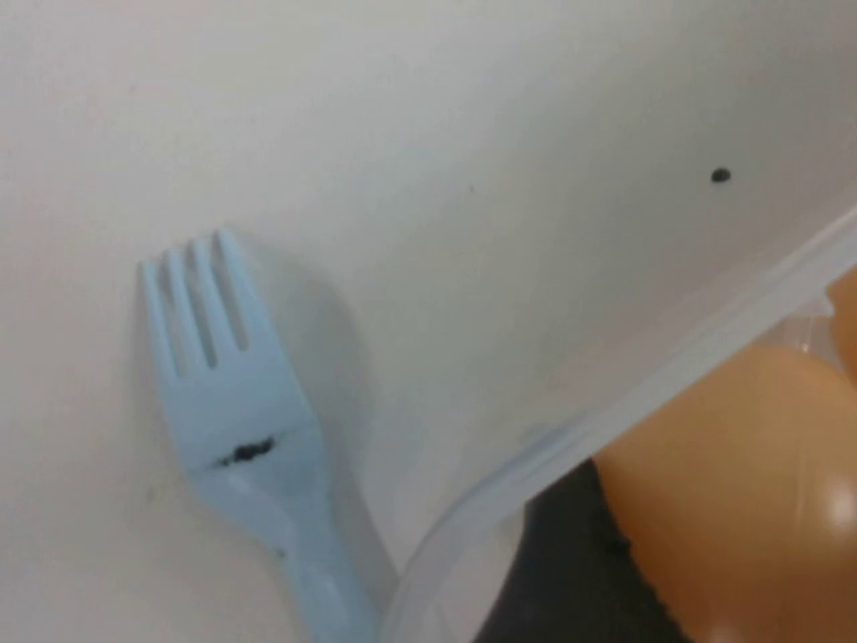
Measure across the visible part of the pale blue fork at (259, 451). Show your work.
Physical size ≈ 2.6 cm
Endpoints: (190, 481), (319, 426)
Size in pixels = √((319 - 190)² + (481 - 426)²) = 140 px
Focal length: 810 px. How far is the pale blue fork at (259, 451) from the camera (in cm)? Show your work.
Depth = focal length · physical size / size in pixels = 810 · 2.6 / 140 = 15.0 cm
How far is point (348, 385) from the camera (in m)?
0.157
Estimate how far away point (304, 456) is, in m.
0.153
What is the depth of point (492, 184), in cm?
14.9
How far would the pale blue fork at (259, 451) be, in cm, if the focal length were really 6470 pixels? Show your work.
Depth = focal length · physical size / size in pixels = 6470 · 2.6 / 140 = 120.2 cm
